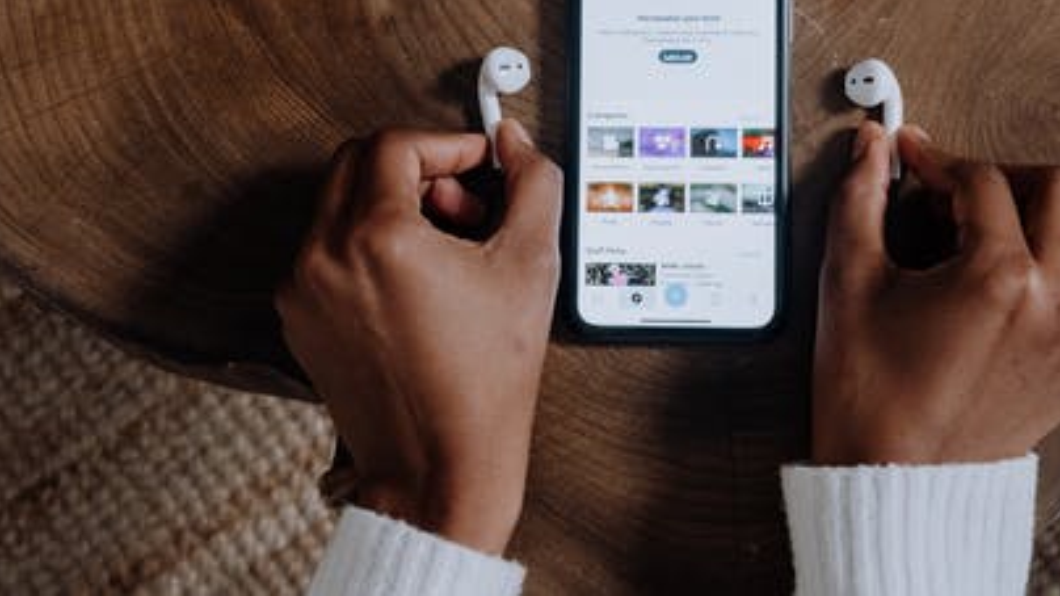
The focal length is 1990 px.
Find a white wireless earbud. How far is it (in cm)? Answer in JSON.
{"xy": [499, 82], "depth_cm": 63.4}
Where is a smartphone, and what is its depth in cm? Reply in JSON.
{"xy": [675, 119], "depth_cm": 64.4}
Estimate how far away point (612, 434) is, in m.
0.630
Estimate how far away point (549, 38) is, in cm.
64.3
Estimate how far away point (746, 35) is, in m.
0.642
